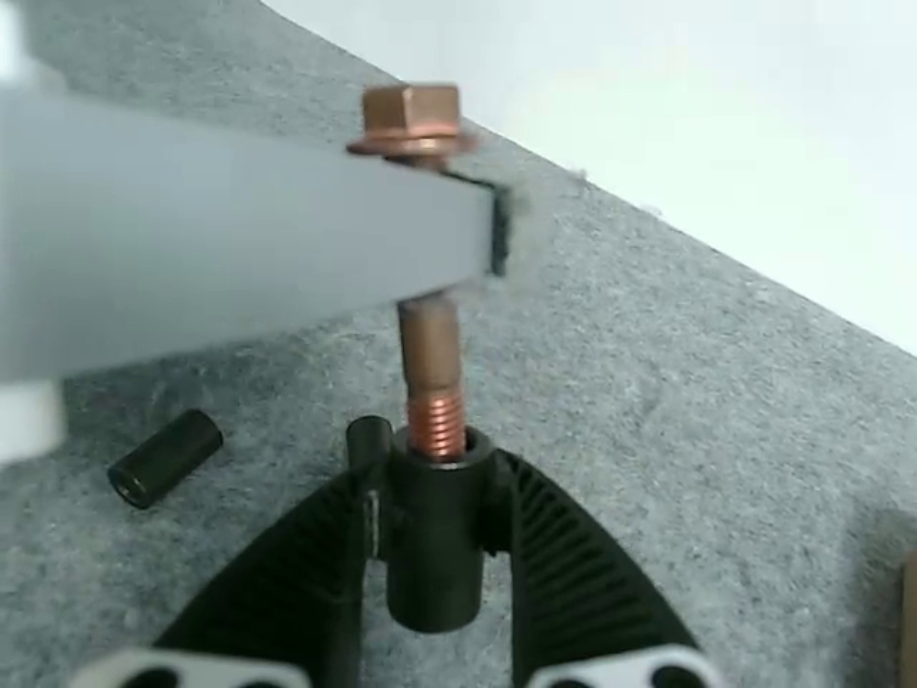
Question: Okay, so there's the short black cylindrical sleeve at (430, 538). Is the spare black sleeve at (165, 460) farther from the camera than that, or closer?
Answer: farther

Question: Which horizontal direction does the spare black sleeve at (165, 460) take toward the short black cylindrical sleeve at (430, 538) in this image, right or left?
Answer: right

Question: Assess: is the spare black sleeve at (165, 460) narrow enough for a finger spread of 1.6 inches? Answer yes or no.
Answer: yes

